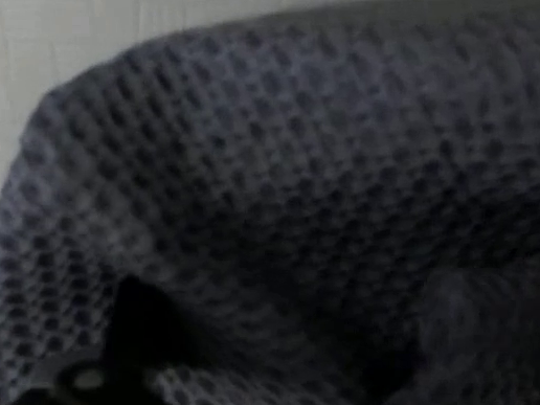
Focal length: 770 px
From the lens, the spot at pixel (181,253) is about 130 mm away.
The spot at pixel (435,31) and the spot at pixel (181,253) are 56 mm apart.
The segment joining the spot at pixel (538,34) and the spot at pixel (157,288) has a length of 76 mm.
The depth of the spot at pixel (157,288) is 135 mm.
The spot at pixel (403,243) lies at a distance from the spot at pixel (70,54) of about 68 mm.
